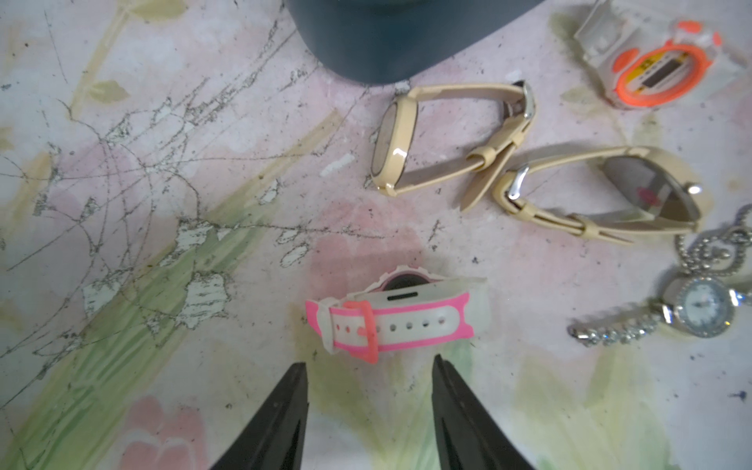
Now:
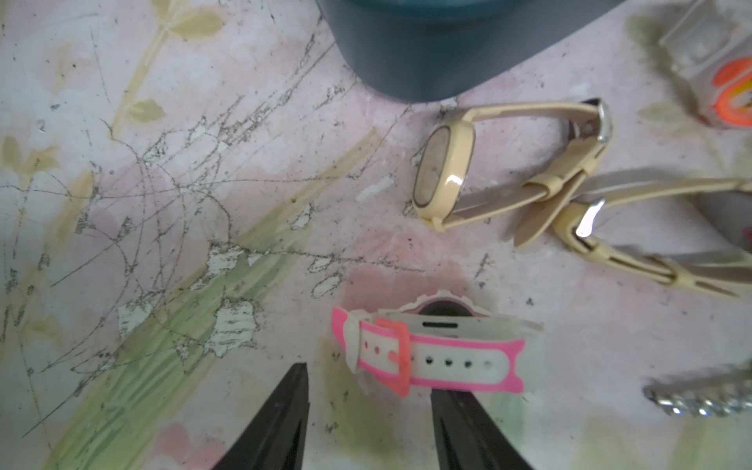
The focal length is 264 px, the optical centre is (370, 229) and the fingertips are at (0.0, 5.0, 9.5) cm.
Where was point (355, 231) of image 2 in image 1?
[320, 203]
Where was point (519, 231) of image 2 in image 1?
[464, 198]
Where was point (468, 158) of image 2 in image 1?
[412, 129]
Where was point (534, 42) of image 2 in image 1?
[473, 31]
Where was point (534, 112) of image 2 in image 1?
[474, 94]
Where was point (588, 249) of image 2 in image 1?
[518, 209]
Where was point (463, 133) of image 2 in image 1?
[407, 107]
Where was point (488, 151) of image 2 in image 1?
[438, 129]
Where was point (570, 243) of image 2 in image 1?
[504, 206]
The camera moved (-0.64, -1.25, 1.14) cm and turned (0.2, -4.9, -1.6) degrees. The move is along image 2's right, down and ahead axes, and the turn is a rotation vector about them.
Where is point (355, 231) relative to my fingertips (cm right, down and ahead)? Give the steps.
Match in image 1: (320, 203)
Lens distortion: small, but non-square pixels can throw off triangulation
Depth by eye ≈ 11.9 cm
Right of the camera = (x - centre x) * depth / focal length = (355 - 370) * 11.9 / 264 = -0.7 cm
Down from the camera = (y - centre y) * depth / focal length = (231 - 229) * 11.9 / 264 = 0.1 cm
From the fingertips = (right, down, depth) - fingertips = (-0.7, 0.1, 11.9) - (0.0, 5.0, 9.5) = (-0.7, -4.9, 2.4) cm
Between the fingers? no
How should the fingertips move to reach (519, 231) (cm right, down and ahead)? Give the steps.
Match in image 1: (464, 198)
Lens distortion: small, but non-square pixels can throw off triangulation
Depth by eye ≈ 11.0 cm
Right of the camera = (x - centre x) * depth / focal length = (519 - 370) * 11.0 / 264 = 6.2 cm
Down from the camera = (y - centre y) * depth / focal length = (231 - 229) * 11.0 / 264 = 0.1 cm
From the fingertips = (right, down, depth) - fingertips = (6.2, 0.1, 11.0) - (0.0, 5.0, 9.5) = (6.2, -4.9, 1.5) cm
Between the fingers? no
